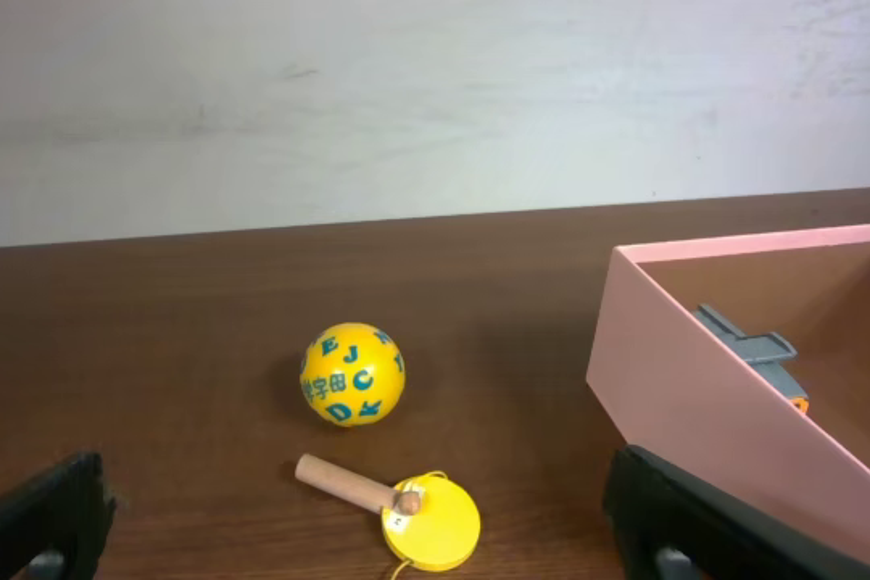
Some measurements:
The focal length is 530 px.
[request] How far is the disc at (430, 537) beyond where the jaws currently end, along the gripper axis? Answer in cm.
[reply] About 10.6 cm along the axis.
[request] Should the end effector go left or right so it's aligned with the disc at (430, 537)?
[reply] Right, no doubt.
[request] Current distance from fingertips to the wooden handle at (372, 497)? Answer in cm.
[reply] Around 19.4 cm to the wooden handle at (372, 497).
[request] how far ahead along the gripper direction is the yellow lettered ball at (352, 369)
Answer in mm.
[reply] 196 mm forward.
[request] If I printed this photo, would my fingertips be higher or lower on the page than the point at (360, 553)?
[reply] The fingertips are higher in the photo.
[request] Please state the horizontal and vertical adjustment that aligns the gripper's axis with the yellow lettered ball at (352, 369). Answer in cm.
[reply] Move the gripper 0.7 cm left and 11.2 cm down.
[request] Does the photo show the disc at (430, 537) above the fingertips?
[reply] No.
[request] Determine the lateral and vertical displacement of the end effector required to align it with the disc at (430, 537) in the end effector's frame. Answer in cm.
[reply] The alignment correction needed for the disc at (430, 537) in the gripper's own frame is 3.4 cm right and 14.9 cm down.
